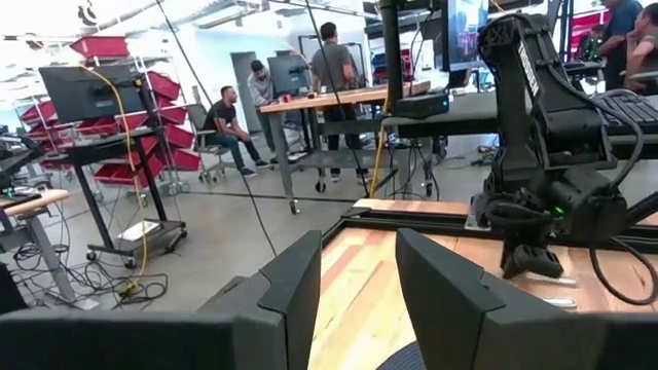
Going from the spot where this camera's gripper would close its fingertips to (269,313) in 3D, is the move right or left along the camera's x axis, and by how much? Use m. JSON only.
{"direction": "left", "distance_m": 0.021}

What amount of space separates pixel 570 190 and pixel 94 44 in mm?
4262

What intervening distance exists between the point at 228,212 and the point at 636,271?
323.9cm

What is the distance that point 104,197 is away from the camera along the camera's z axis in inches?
157.78

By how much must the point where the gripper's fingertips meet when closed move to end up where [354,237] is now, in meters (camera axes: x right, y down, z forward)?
(0.046, 0.104, 0.716)

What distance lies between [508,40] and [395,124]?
0.626 meters

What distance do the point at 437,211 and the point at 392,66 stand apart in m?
0.484

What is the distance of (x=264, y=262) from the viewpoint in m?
2.331

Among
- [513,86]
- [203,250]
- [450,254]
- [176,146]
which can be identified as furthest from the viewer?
[176,146]

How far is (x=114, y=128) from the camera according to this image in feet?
8.698

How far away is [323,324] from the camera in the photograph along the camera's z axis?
54.7 cm

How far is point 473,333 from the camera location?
0.203 ft

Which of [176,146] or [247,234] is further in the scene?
[176,146]

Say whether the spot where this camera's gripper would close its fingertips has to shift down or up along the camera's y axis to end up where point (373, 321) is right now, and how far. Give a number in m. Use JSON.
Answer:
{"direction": "down", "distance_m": 0.196}

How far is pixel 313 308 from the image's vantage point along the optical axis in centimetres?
8.4

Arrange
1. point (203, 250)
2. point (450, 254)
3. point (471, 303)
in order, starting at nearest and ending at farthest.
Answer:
1. point (471, 303)
2. point (450, 254)
3. point (203, 250)

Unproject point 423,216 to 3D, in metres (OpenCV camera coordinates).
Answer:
(0.237, 0.073, 0.863)

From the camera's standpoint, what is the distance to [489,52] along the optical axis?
0.573 m

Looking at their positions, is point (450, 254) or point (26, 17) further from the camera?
point (26, 17)

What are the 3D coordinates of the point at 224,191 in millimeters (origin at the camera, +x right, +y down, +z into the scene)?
(-1329, 43, 4134)

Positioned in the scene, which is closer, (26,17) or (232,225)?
(232,225)

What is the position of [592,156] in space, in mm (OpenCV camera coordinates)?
(330, -40, 416)

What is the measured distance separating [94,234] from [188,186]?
1533 mm

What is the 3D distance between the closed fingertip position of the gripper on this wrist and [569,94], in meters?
0.474

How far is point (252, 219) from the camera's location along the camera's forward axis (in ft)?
10.247

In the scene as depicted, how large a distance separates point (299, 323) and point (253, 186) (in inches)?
163.14

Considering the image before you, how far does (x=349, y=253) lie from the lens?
0.757 metres
